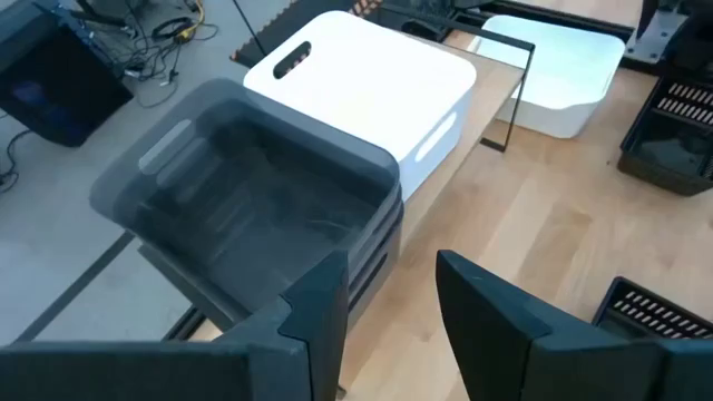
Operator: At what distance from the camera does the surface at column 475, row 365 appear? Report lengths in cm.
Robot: 7.9 centimeters
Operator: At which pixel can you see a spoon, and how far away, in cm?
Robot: I can't answer that: there isn't a spoon in the photo.
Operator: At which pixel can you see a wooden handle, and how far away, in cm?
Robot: There isn't a wooden handle in this view.
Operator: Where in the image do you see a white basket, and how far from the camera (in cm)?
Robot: column 368, row 90, 29.7 centimeters
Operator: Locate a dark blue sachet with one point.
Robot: I can't find the dark blue sachet in this picture.
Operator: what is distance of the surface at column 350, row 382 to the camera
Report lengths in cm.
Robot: 41.2 centimeters
